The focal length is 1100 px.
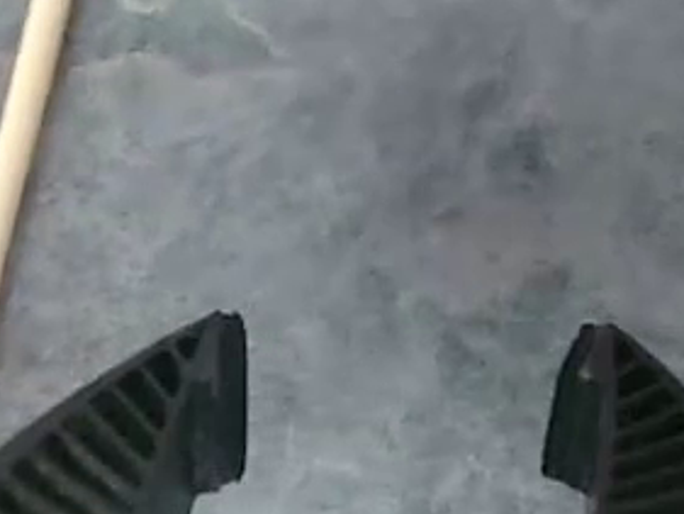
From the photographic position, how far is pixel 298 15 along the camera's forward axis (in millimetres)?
162

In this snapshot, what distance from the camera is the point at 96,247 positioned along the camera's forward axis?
17.1cm

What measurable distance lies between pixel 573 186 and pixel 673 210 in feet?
0.04

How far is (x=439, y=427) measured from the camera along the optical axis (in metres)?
0.16

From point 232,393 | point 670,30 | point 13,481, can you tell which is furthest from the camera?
point 670,30

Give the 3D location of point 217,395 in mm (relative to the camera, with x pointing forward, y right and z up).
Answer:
(119, -13, -15)

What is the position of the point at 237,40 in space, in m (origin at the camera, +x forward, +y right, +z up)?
(0.164, -0.016, 0.033)

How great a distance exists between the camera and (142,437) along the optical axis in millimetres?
110

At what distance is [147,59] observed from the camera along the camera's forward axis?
167 millimetres

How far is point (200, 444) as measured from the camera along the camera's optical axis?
119 mm

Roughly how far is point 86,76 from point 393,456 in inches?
2.91

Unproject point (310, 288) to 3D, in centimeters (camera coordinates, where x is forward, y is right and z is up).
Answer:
(16.5, -0.5, -0.5)

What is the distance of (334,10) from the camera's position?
162 millimetres

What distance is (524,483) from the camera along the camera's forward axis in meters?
0.16

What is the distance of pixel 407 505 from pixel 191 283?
45 mm

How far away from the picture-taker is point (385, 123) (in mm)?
161

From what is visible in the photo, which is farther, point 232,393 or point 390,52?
point 390,52

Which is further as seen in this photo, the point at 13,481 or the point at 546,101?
the point at 546,101

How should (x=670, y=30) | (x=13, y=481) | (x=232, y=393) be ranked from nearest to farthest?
1. (x=13, y=481)
2. (x=232, y=393)
3. (x=670, y=30)

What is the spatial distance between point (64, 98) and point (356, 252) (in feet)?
0.17

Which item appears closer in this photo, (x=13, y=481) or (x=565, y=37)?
(x=13, y=481)

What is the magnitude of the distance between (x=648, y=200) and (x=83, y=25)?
0.290 ft

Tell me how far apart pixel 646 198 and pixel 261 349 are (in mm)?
60
